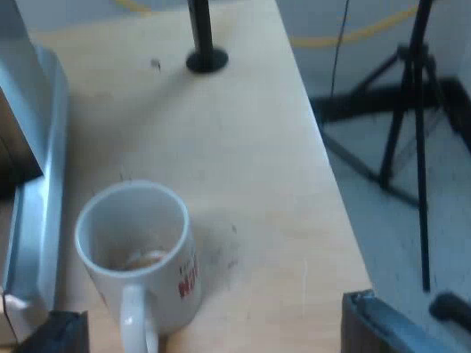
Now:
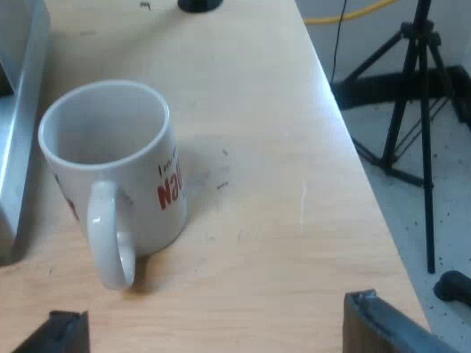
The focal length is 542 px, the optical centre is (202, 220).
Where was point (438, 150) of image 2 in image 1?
[432, 164]
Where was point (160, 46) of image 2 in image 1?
[172, 116]
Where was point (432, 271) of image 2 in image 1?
[427, 289]
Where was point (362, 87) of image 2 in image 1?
[360, 103]
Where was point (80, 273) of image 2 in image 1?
[108, 351]
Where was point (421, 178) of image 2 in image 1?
[416, 196]
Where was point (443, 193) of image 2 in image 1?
[438, 208]
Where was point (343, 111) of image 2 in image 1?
[341, 126]
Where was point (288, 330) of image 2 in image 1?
out of view
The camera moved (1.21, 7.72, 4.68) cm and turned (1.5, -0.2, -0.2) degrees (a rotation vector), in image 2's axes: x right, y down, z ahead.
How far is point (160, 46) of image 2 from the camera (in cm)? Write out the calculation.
Match in image 1: (172, 116)
Lens distortion: small
Corrected for the turn = (172, 116) rotated by (-1.5, 0.2, 0.2) degrees = (174, 131)
Disparity in y = 131 - 46 = 85 px
Pixels from centre = 131 - 220 = -89 px
Depth = (focal length × move down - pixels from centre × move ahead) / disparity = (542 × 7.72 - (-89) × 4.68) / 85 = (4184.24 - (-416.52)) / 85 = 4600.76 / 85 = 54.1 cm
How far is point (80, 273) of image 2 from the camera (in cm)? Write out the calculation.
Match in image 1: (108, 351)
Lens distortion: small
Corrected for the turn = (108, 351) rotated by (-1.5, 0.2, 0.2) degrees = (109, 366)
Disparity in y = 366 - 273 = 93 px
Pixels from centre = 366 - 220 = 146 px
Depth = (focal length × move down - pixels from centre × move ahead) / disparity = (542 × 7.72 - 146 × 4.68) / 93 = (4184.24 - 683.28) / 93 = 3500.96 / 93 = 37.6 cm
